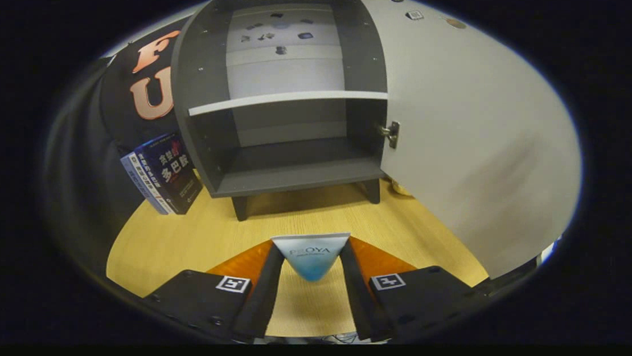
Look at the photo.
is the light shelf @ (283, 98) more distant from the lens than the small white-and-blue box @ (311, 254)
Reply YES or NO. YES
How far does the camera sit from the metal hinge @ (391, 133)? 33.2 cm
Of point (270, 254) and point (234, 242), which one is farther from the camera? point (234, 242)
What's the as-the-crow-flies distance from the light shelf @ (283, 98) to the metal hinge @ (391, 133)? 21.3 cm
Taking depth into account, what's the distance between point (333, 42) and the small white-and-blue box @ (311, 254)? 65.7 cm
